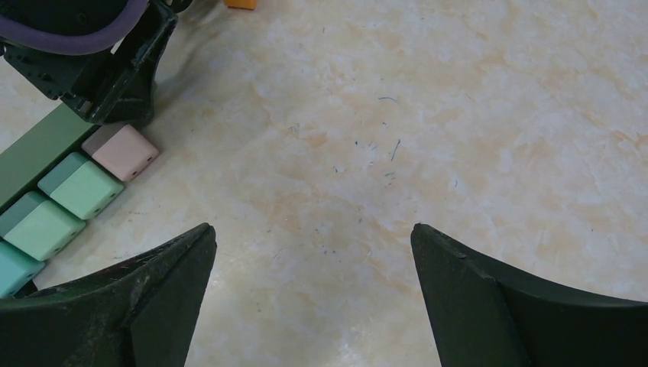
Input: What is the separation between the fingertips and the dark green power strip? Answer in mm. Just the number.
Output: 266
